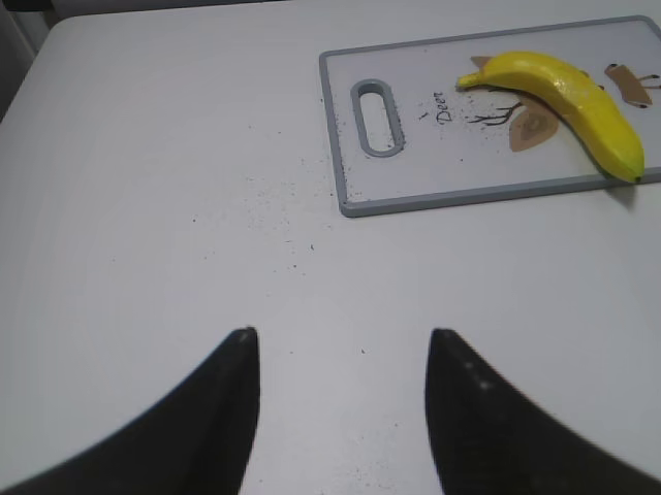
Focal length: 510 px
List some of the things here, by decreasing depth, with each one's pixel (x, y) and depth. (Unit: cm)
- gray cutting board: [465, 147]; 45.7 cm
- yellow banana: [593, 114]; 42.7 cm

